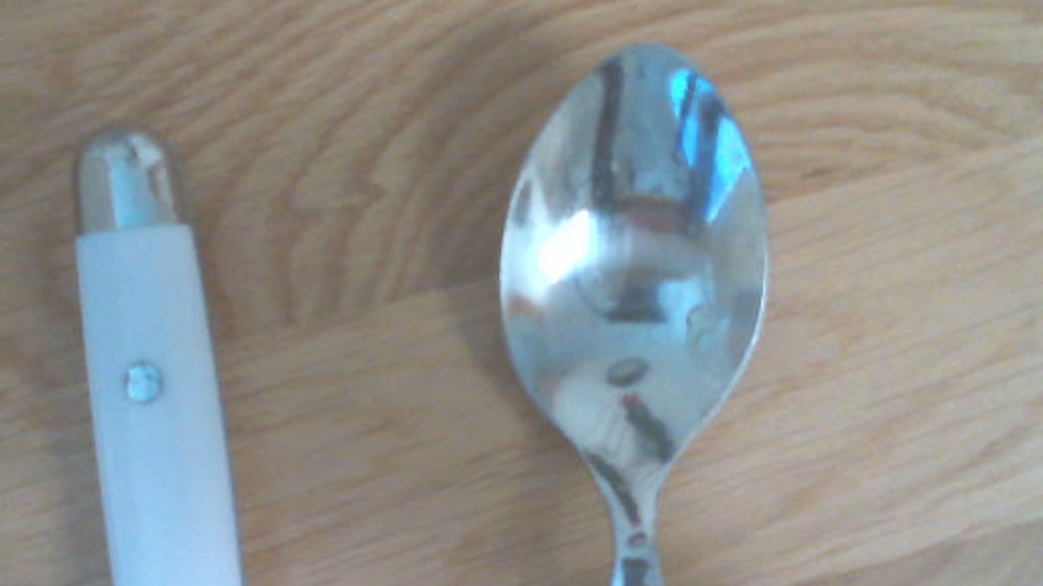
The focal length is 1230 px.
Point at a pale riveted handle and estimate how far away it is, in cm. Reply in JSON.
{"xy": [159, 495], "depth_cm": 14.9}
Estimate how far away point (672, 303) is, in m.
0.153
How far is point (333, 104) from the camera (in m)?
0.169
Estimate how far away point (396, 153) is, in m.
0.169
